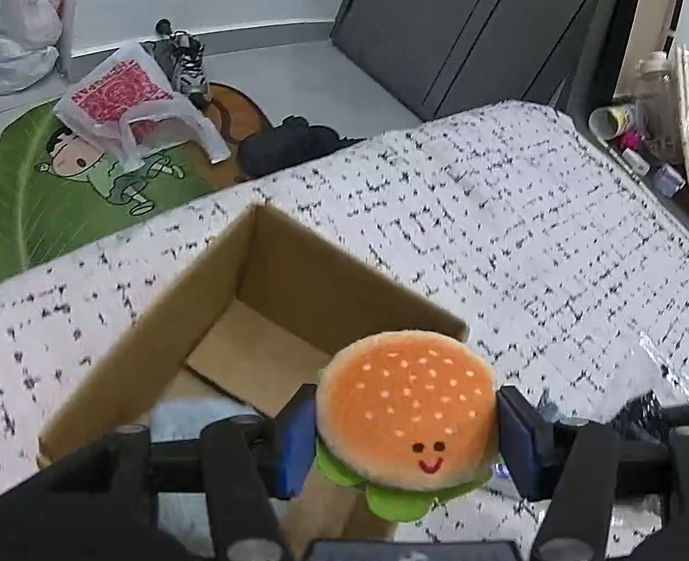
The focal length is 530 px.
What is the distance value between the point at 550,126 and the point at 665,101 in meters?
0.332

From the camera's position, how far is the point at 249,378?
1.121 feet

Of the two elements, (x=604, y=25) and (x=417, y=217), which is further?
(x=604, y=25)

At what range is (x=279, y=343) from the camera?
36.7 cm

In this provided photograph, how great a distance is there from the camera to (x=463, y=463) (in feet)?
0.389

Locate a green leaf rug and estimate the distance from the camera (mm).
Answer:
(46,194), 918 mm

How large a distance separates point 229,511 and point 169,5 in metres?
1.413

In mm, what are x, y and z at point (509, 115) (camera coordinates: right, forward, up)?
(226, 691, 231)

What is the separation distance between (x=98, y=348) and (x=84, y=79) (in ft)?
3.085

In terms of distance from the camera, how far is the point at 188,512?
21.9cm

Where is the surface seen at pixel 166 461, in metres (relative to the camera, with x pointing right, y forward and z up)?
(-0.034, 0.092, -0.034)

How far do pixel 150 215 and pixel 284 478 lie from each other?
3.157ft

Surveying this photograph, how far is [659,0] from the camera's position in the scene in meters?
0.816

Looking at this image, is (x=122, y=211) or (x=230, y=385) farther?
(x=122, y=211)

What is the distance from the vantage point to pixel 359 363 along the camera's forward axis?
134 millimetres

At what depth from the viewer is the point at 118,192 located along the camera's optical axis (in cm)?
97.9

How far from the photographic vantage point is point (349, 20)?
1618 mm

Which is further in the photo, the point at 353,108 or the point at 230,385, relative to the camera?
the point at 353,108

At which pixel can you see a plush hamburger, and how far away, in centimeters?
(407,416), 12.2 centimeters

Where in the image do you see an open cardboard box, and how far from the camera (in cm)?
(246, 309), 37.6 cm
